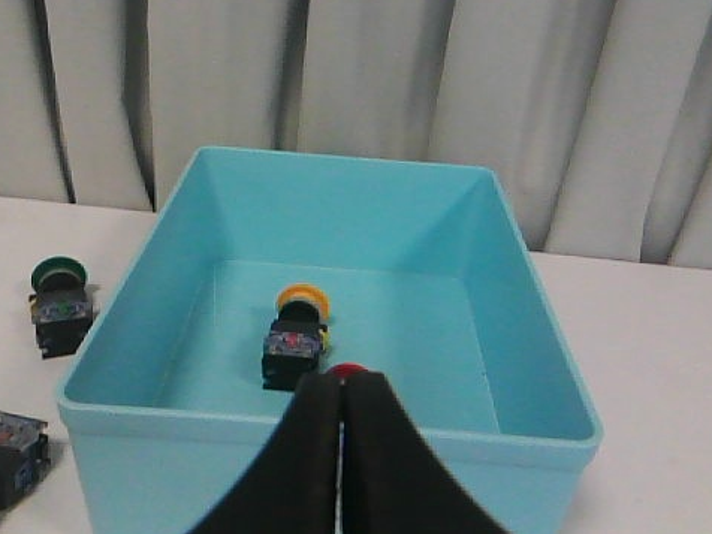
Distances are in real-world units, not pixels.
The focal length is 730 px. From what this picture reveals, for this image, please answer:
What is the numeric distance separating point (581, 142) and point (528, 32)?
117 mm

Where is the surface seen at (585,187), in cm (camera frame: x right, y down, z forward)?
(20.1, -7.0, 65.1)

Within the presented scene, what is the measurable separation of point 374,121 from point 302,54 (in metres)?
0.083

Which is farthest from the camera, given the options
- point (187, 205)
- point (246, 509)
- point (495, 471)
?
point (187, 205)

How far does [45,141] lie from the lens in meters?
0.659

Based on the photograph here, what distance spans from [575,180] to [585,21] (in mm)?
134

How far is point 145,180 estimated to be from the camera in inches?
27.00

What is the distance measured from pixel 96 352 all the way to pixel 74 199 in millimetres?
386

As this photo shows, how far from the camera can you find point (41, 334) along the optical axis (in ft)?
1.609

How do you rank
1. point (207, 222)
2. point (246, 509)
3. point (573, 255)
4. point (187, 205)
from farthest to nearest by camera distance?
point (573, 255) → point (207, 222) → point (187, 205) → point (246, 509)

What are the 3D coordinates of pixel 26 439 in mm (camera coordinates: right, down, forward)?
(-176, 92, 395)

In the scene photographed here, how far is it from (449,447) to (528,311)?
0.475 feet

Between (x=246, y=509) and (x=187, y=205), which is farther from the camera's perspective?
(x=187, y=205)

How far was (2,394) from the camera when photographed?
1.526ft

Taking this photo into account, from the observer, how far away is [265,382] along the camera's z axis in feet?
1.590

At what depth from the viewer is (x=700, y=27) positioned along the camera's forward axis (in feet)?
1.838

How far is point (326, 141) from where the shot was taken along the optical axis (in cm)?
62.6

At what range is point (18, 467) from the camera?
0.386 meters

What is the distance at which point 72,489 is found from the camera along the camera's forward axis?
0.406 m

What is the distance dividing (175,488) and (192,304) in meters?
0.232

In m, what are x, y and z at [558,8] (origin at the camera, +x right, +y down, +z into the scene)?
(0.156, -0.200, 0.570)

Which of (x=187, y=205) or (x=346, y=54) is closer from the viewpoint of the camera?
(x=187, y=205)

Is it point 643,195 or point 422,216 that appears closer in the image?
point 422,216
